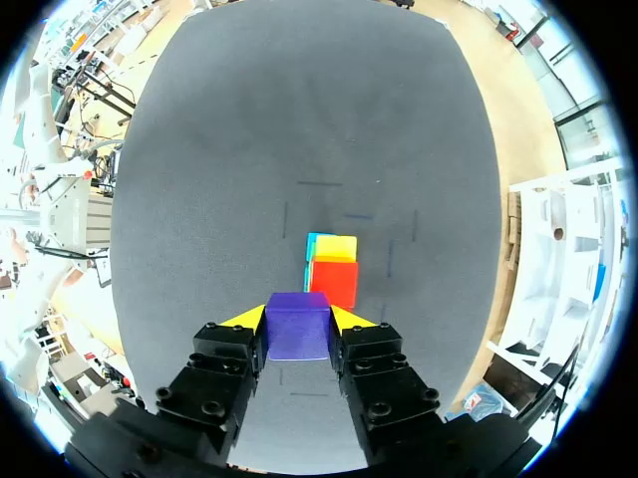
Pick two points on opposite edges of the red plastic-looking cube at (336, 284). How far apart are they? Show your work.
Real span ≈ 3.0 cm
Edges: (311, 282), (356, 286)
Apparent span = sqrt((356 - 311)^2 + (286 - 282)^2) = 45 px
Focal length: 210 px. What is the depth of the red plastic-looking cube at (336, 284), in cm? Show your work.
Depth = focal length * real span / apparent span = 210 * 3.0 / 45 = 14.0 cm
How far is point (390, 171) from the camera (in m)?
0.24
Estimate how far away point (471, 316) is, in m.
0.23
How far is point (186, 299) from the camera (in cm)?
25.5
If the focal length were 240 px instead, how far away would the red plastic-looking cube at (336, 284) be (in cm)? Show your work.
Depth = focal length * real span / apparent span = 240 * 3.0 / 45 = 16.0 cm
